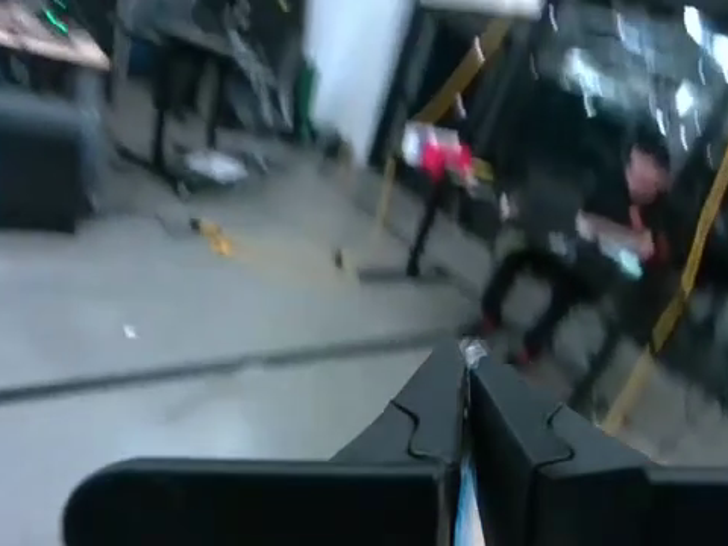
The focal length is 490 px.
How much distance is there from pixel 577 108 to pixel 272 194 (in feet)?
7.79

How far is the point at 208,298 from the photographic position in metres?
2.33

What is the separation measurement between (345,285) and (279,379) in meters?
0.94

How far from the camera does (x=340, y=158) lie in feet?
17.22

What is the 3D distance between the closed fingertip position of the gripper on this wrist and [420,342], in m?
2.42

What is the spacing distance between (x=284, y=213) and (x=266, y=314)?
51.84 inches

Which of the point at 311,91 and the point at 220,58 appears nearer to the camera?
the point at 220,58

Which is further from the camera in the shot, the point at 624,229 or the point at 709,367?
the point at 709,367

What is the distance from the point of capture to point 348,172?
16.289 ft

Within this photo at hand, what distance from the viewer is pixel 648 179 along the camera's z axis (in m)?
2.27

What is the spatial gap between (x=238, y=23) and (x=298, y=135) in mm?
2123

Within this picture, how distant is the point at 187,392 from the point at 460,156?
5.623 ft

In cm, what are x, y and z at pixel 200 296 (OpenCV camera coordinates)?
(-73.9, 10.9, 232.9)

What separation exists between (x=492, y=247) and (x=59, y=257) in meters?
2.96

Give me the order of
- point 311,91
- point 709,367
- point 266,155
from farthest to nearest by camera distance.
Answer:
point 311,91
point 266,155
point 709,367

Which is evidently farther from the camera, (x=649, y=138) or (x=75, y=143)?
(x=649, y=138)

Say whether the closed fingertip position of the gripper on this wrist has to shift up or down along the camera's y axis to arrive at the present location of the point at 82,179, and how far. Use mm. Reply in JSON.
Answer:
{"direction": "up", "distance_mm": 457}

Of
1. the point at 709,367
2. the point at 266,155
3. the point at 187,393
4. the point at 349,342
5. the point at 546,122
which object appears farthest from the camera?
the point at 266,155

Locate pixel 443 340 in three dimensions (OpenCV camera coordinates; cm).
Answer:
(42.5, 35.8, 257.3)

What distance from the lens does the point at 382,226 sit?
3835 mm

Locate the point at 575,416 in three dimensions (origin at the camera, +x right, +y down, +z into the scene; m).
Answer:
(0.031, 0.021, 0.068)

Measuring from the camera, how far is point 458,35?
4.35 meters

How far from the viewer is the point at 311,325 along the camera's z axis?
236.4cm

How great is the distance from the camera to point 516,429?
2.57 inches

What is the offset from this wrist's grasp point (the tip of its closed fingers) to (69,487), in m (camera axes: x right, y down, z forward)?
(-0.795, 0.547, 1.254)

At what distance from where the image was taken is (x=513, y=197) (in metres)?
2.25

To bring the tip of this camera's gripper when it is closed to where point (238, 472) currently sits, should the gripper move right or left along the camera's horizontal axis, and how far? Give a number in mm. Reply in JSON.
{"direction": "left", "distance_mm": 30}
